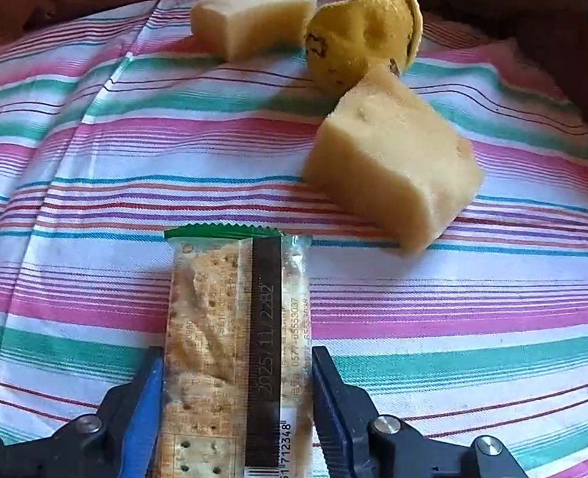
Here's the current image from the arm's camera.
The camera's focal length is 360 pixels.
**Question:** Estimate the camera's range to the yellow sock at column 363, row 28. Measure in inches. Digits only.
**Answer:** 5.9

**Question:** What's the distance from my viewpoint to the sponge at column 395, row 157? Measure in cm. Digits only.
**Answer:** 12.7

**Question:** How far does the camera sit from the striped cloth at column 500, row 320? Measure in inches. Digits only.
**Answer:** 5.3

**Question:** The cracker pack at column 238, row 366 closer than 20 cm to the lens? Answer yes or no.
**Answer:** yes

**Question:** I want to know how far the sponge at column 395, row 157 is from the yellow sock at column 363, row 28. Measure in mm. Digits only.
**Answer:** 74

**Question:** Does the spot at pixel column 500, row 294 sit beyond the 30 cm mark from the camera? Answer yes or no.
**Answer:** no

